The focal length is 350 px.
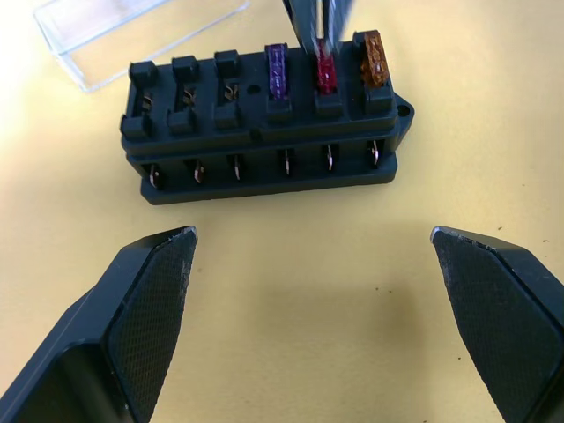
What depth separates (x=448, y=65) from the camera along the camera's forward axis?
0.450ft

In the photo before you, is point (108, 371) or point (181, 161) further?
point (181, 161)

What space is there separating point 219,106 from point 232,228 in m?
0.041

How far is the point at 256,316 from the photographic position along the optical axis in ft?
0.351

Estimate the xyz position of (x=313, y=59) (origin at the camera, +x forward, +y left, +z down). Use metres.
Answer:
(0.106, -0.010, -0.046)

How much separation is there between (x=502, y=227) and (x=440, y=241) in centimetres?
3.2

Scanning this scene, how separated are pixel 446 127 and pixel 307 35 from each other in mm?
63

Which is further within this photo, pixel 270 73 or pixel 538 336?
pixel 270 73

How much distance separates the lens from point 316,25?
0.100m

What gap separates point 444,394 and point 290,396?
42mm

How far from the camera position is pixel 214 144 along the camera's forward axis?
108 millimetres

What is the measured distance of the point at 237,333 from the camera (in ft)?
0.346

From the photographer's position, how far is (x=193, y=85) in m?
0.115

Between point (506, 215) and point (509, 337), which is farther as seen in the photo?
point (506, 215)

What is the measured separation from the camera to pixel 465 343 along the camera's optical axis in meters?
0.082

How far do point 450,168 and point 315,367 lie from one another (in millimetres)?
80

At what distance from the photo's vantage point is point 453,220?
0.367ft

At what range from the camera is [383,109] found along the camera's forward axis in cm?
10.0

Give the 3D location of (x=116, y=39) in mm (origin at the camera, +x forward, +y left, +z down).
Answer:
(165, 79, -82)

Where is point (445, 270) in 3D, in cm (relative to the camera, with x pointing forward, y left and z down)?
(9.1, -4.3, 1.6)

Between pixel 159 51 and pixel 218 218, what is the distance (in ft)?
0.293
